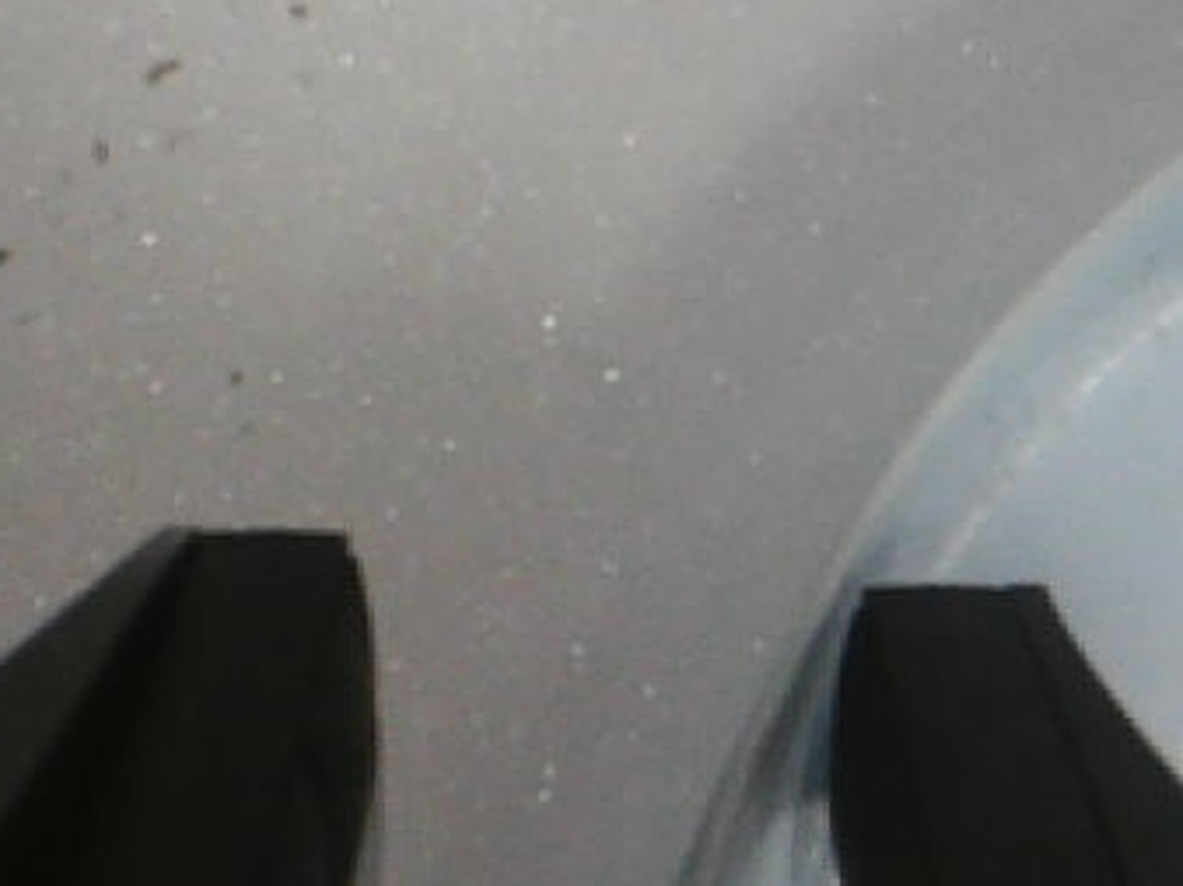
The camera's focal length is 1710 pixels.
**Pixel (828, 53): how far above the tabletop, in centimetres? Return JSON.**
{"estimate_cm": 0.0}

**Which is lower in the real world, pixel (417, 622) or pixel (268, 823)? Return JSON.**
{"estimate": "pixel (417, 622)"}

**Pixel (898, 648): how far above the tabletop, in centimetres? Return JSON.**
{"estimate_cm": 3.0}

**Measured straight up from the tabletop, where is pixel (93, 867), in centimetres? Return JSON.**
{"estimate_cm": 4.6}

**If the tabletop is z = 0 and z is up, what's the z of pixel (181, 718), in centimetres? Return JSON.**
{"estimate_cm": 3.5}

